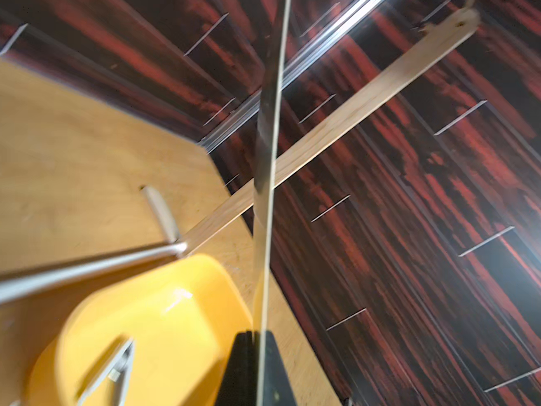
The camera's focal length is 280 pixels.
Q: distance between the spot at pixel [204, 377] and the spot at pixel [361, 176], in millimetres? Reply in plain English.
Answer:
The direct distance between the spot at pixel [204, 377] and the spot at pixel [361, 176] works out to 522 millimetres.
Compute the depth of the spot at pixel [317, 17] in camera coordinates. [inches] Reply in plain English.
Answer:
In camera coordinates, the spot at pixel [317, 17] has a depth of 25.5 inches.
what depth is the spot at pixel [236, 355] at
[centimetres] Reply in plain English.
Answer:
The distance between the lens and the spot at pixel [236, 355] is 7.7 centimetres.
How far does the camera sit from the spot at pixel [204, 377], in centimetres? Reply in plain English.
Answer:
The distance from the camera to the spot at pixel [204, 377] is 34.3 centimetres.
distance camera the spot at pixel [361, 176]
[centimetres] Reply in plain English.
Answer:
Measured from the camera, the spot at pixel [361, 176] is 68.3 centimetres away.
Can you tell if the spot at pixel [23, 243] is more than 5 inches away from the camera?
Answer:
Yes
